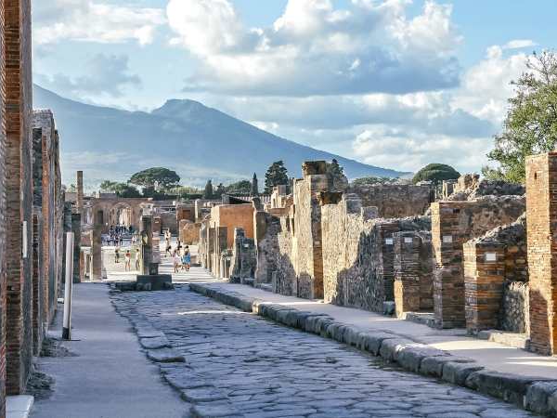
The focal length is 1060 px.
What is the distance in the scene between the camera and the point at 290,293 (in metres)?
29.3

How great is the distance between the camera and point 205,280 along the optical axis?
41164 mm

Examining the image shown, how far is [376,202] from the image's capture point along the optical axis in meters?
30.4

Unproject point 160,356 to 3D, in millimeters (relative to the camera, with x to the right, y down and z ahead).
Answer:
(-1585, 1971, 14184)

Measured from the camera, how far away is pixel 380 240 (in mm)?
20511

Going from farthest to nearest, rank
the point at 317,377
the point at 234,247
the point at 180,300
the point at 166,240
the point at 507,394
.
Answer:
the point at 166,240
the point at 234,247
the point at 180,300
the point at 317,377
the point at 507,394

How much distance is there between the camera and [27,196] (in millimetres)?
12148

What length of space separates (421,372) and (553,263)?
6.80 ft

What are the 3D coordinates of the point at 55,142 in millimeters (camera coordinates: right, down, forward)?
(-5203, -1547, 24686)

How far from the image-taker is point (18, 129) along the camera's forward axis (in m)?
10.6

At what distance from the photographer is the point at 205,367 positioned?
44.4 ft

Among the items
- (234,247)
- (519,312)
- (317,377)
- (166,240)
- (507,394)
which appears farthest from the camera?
(166,240)

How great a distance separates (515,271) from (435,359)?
3.56m

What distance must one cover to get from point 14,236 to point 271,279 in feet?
82.6

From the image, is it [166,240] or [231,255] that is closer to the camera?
[231,255]

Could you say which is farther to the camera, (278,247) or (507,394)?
(278,247)

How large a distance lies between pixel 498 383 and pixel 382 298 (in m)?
10.0

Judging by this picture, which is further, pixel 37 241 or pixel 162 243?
pixel 162 243

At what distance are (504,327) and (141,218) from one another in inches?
1160

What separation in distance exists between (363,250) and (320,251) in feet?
15.3

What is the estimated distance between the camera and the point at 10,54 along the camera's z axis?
1073 centimetres

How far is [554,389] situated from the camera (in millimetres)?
9384

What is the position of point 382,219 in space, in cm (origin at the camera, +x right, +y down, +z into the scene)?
(209, 22, 2139)
